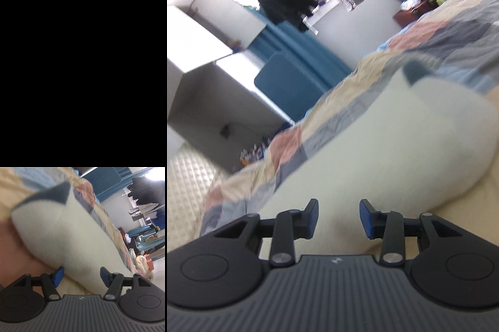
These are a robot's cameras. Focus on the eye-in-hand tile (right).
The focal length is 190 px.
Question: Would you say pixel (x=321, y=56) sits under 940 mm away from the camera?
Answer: No.

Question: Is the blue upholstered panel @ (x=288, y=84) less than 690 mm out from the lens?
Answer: No.

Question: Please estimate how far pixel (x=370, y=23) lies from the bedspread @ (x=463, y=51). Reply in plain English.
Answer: I'd say 2083 mm.

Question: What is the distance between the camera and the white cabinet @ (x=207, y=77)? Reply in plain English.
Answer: Approximately 1150 mm.

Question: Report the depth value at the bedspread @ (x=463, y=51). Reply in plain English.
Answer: The camera is 241 mm from the bedspread @ (x=463, y=51).

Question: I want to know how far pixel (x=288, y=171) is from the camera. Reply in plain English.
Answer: Pixel (x=288, y=171) sits about 596 mm away.

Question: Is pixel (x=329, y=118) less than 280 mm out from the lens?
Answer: No.

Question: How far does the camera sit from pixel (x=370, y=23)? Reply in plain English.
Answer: It's 1719 mm away.

